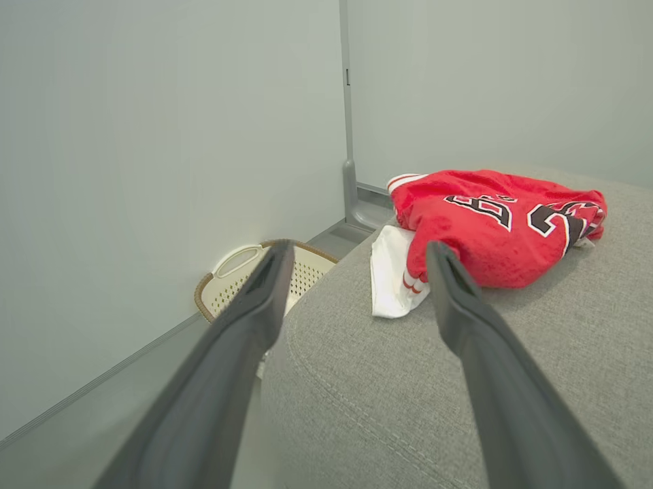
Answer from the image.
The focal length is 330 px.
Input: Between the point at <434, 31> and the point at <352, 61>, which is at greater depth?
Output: point at <352, 61>
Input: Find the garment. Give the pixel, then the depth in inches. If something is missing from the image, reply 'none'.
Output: <494, 225>, 10.0 in
